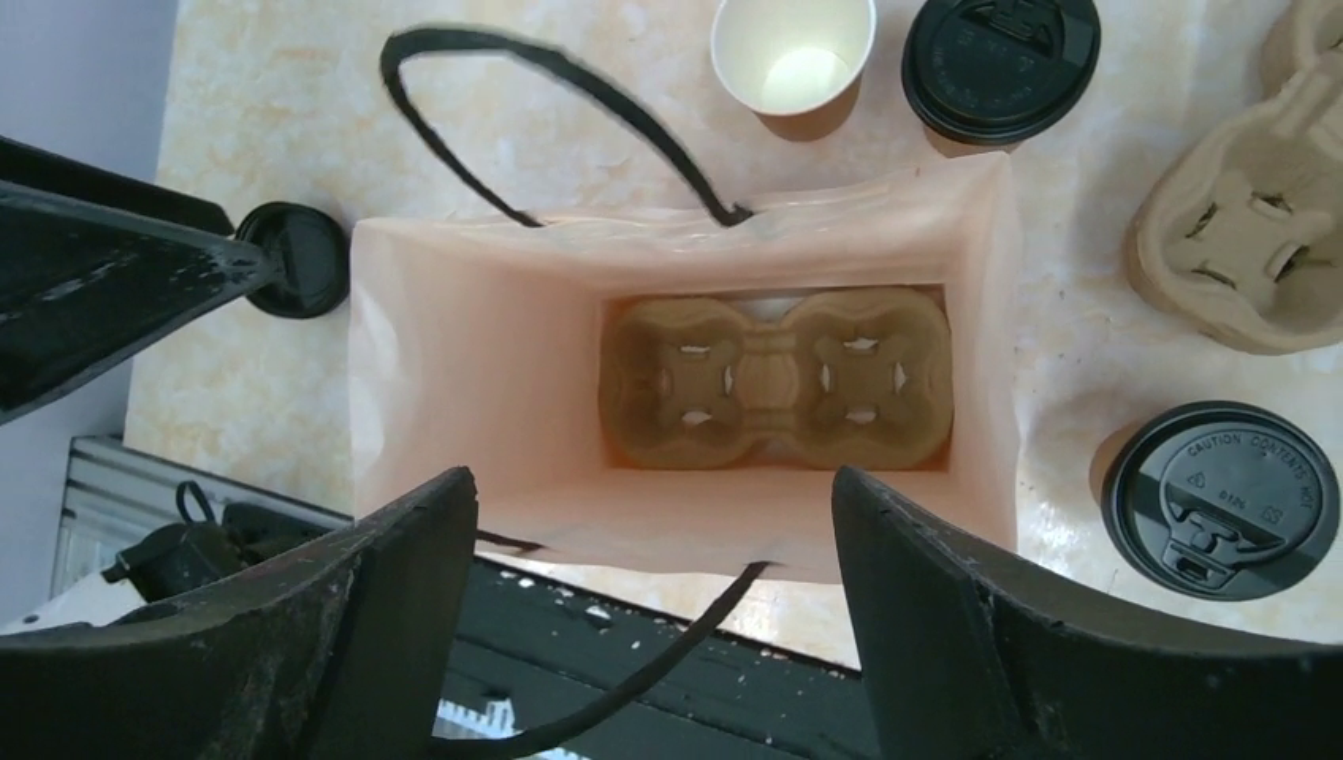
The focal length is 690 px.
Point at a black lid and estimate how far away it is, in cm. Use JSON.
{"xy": [1000, 54], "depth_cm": 32.7}
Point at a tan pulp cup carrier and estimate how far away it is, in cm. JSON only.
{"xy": [1232, 257], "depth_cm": 35.6}
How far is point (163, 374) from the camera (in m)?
0.630
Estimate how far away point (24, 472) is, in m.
0.635
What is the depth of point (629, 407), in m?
0.450
